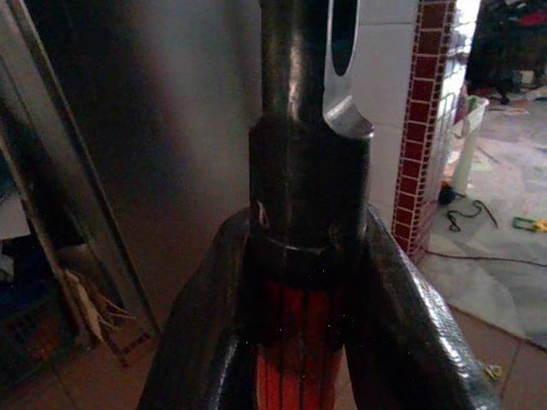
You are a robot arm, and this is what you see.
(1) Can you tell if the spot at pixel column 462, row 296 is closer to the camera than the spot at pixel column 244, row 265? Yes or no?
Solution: no
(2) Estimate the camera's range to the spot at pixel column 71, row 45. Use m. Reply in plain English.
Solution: Roughly 0.507 metres.
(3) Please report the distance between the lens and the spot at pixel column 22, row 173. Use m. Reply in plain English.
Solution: About 0.732 metres.
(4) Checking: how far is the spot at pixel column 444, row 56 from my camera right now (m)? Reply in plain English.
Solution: Depth: 0.707 metres.
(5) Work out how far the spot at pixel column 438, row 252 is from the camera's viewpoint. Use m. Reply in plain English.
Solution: It's roughly 1.173 metres from the lens.
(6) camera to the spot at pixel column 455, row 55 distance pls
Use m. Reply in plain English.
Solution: Somewhere near 0.759 metres.
